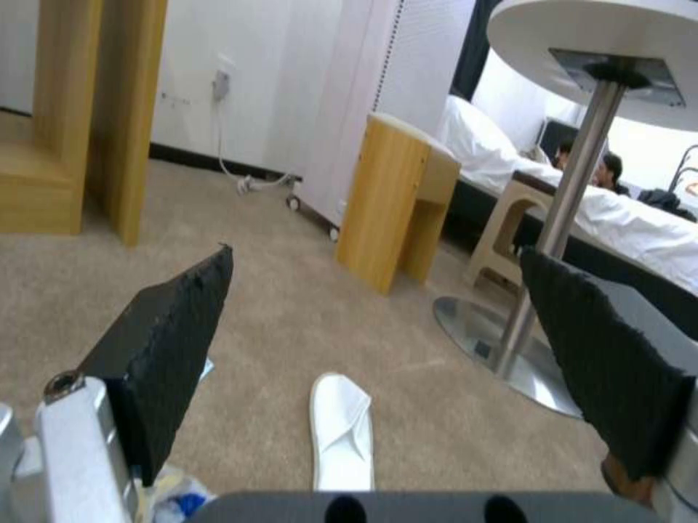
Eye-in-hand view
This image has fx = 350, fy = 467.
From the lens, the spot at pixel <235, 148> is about 170.5 centimetres away.
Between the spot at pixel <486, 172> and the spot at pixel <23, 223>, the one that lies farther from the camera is the spot at pixel <486, 172>.
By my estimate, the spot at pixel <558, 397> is 101.3 centimetres from the camera.
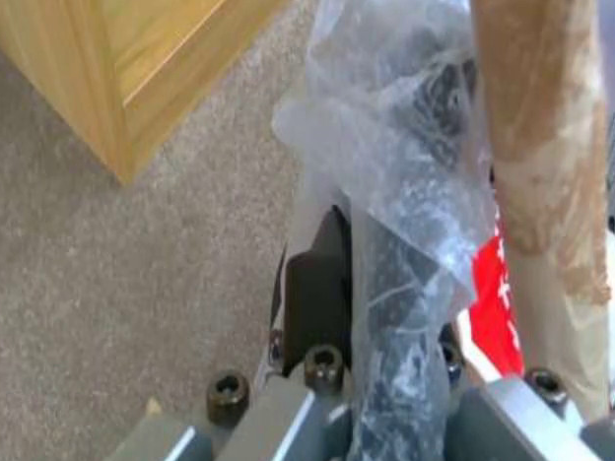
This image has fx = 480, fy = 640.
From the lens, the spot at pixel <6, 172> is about 46.4 centimetres away.
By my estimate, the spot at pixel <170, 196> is 49.0 centimetres from the camera.
